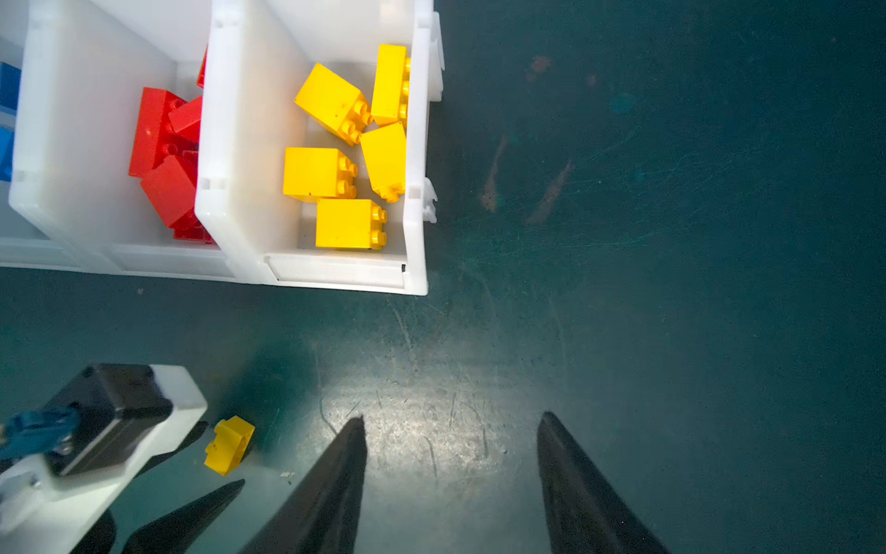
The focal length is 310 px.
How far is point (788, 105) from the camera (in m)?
0.230
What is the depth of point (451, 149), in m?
0.247
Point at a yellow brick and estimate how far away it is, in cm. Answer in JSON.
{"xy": [349, 220], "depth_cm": 21.7}
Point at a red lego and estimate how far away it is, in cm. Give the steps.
Location: (170, 181)
Opposite edges: (168, 156), (170, 227)
Size in the image = √((170 - 168)² + (227 - 156)²) = 71 px
Real size ≈ 4.8 cm
Distance from the camera = focal length × real size / size in the image = 310 × 4.8 / 71 = 21.0 cm
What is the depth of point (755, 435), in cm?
22.2
